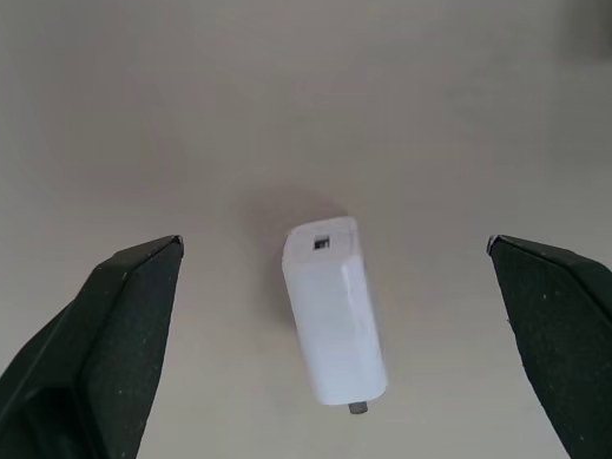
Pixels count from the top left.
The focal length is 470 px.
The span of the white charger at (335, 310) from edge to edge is 0.9 inches.
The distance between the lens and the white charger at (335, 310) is 5.2 inches.
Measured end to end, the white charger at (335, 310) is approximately 2.3 inches.
